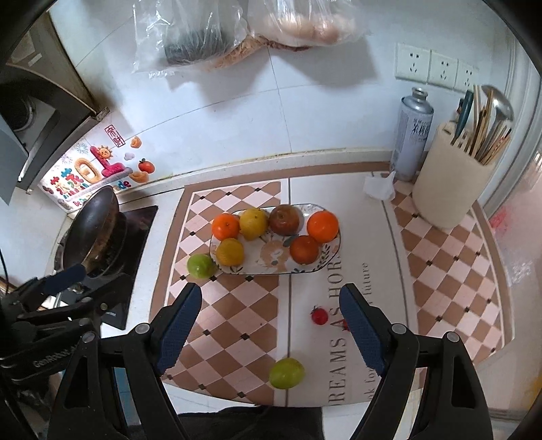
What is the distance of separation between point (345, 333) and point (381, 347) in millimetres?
310

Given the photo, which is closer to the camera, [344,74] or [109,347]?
[109,347]

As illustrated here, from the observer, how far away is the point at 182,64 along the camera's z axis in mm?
230

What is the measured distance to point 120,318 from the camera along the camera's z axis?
423 mm

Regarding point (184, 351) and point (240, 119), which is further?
point (240, 119)

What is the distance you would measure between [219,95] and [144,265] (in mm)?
474

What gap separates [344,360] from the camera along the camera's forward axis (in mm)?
296

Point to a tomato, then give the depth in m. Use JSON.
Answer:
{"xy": [319, 315], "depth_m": 0.330}

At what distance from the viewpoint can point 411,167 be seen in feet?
1.361

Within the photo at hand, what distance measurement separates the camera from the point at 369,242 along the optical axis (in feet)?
1.317

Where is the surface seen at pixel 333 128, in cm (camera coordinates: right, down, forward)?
(15.6, -24.6, 44.8)

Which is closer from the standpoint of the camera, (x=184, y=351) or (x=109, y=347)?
(x=109, y=347)

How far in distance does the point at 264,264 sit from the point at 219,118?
35.2 centimetres

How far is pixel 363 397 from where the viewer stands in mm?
247

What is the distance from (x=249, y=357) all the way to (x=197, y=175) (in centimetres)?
50.7

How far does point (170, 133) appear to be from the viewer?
18.20 inches

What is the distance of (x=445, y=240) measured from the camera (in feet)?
1.152

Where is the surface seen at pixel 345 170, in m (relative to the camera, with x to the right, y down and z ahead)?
(0.202, -0.156, 0.516)
